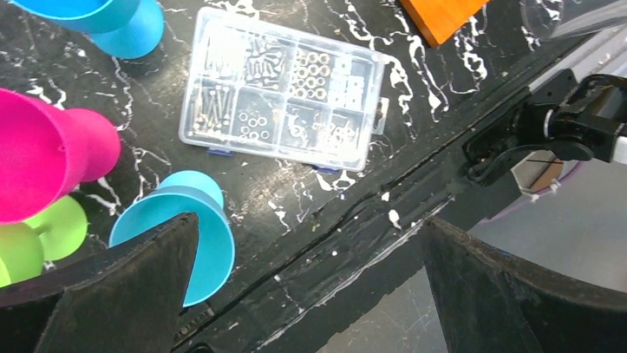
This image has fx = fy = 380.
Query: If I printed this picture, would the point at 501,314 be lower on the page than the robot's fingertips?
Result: Yes.
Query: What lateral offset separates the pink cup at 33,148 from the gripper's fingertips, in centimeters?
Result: Close to 23.3 cm to the left.
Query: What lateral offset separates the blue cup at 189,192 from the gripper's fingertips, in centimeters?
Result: Close to 8.8 cm to the left.
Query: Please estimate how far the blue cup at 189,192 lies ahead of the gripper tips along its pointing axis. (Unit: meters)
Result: About 0.084 m.
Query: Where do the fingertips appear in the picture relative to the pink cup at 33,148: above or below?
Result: The fingertips appear below the pink cup at 33,148 in the picture.
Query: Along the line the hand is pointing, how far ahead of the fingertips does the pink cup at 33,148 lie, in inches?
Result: 5.3 in in the pointing direction.
